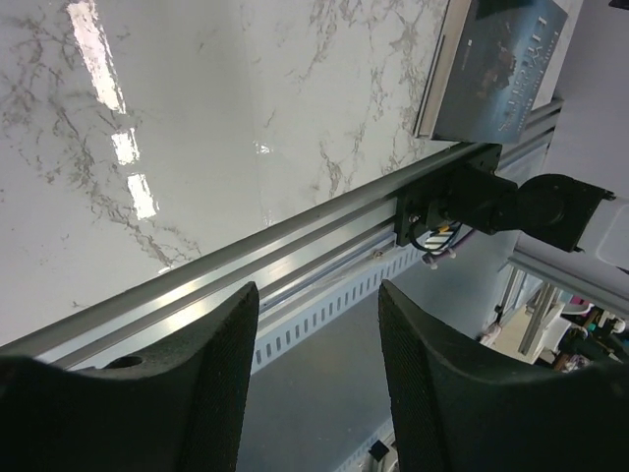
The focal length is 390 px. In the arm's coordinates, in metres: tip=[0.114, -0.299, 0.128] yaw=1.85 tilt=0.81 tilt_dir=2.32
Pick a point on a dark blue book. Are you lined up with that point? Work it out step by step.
Dark blue book: at (496, 44)
Going straight down, the gripper lands at: (176, 191)
Offset right in the picture ~ 0.310 m
Offset up in the picture ~ 0.061 m
Picture right, in the arm's axes = (cos(yaw), sin(yaw)) = (cos(1.85), sin(1.85)) = (-0.276, 0.961)
Picture up, in the arm's axes = (-sin(yaw), cos(yaw)) = (-0.961, -0.276)
Move = offset right * picture right + offset up * picture up = 0.310 * (-0.276, 0.961) + 0.061 * (-0.961, -0.276) = (-0.144, 0.281) m
Goal = tip + move = (0.114, -0.299) + (-0.144, 0.281) = (-0.030, -0.018) m
Length of the move = sqrt((-0.144)**2 + 0.281**2) = 0.316 m
Lined up (within 0.02 m)? 0.316 >= 0.02, so no
